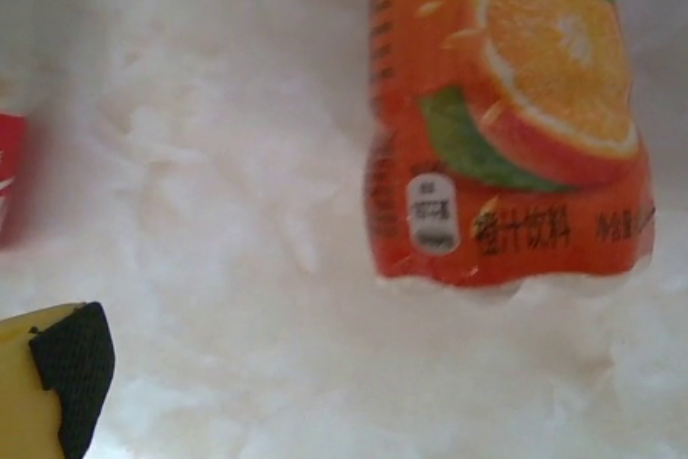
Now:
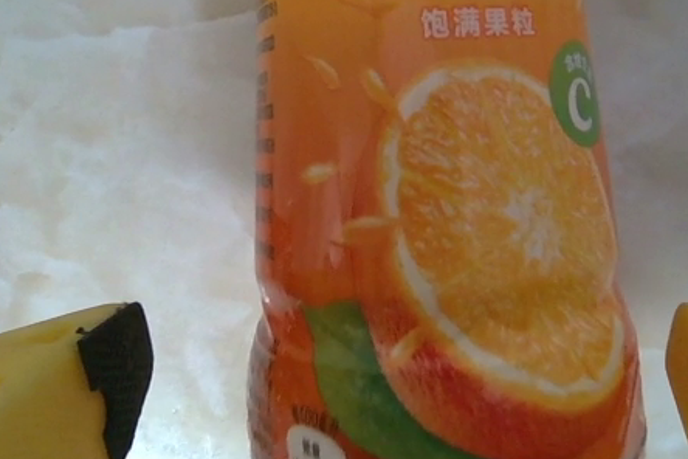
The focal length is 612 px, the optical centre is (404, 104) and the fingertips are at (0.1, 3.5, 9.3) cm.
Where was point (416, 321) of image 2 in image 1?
[499, 95]
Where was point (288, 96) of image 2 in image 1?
out of view
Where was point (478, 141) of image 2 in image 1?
out of view
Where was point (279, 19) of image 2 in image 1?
out of view
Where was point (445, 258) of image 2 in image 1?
[518, 53]
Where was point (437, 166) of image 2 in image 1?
out of view
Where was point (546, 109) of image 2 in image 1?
out of view
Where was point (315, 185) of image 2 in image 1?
[426, 16]
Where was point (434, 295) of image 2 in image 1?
[512, 76]
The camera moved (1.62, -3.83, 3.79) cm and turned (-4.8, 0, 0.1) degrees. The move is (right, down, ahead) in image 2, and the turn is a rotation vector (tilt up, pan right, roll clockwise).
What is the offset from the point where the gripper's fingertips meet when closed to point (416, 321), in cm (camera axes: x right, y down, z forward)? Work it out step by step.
Same point in image 1: (499, 95)
Lens distortion: small
Corrected for the turn = (499, 95) rotated by (4.8, 0, -0.1) degrees = (499, 43)
Parallax in y = 43 - 321 = -278 px
Pixels from centre = 43 - 104 = -61 px
Depth = (focal length × move down - pixels from centre × move ahead) / parallax = (612 × (-3.83) - (-61) × 3.79) / (-278) = (-2343.96 - (-231.19)) / (-278) = -2112.77 / (-278) = 7.6 cm
Right of the camera = (x - centre x) × depth / focal length = (416 - 404) × 7.6 / 612 = 0.1 cm
Down from the camera = (y - centre y) × depth / focal length = (321 - 104) × 7.6 / 612 = 2.7 cm
Offset = (right, down, depth) - fingertips = (0.1, 2.7, 7.6) - (0.1, 3.5, 9.3) = (0.0, -0.8, -1.7) cm
If I closed now, would that point be between the fingertips? maybe
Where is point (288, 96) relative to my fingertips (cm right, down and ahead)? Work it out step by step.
Same point in image 1: out of view, so can't triangulate
Estimated depth ≈ 8.5 cm
Right of the camera = (x - centre x) × depth / focal length = (288 - 404) × 8.5 / 612 = -1.6 cm
Down from the camera = (y - centre y) × depth / focal length = (96 - 104) × 8.5 / 612 = -0.1 cm
Offset = (right, down, depth) - fingertips = (-1.6, -0.1, 8.5) - (0.1, 3.5, 9.3) = (-1.7, -3.6, -0.8) cm
If I closed now, would that point be between the fingertips? no
